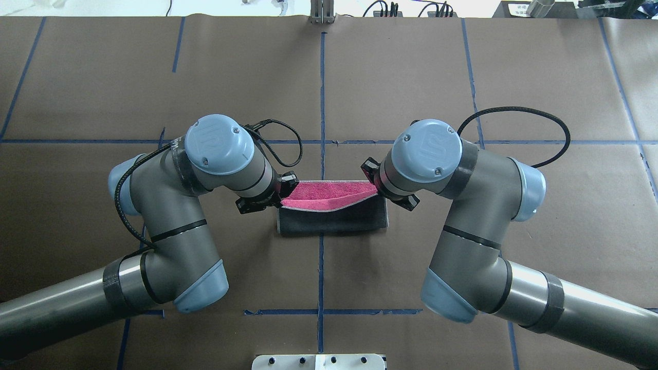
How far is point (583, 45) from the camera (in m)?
1.015
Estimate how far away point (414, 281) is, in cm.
78.4
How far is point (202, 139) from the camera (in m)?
0.446
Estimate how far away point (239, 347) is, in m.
0.732
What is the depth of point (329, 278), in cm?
78.2
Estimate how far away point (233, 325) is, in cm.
74.3
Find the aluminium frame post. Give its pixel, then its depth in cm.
(322, 11), 99.2 cm
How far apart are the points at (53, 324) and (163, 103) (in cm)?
62.5
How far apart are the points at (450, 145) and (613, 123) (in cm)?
77.7
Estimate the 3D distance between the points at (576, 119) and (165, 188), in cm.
98.2
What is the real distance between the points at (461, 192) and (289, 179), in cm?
32.8
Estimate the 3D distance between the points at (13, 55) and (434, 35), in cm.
116.2
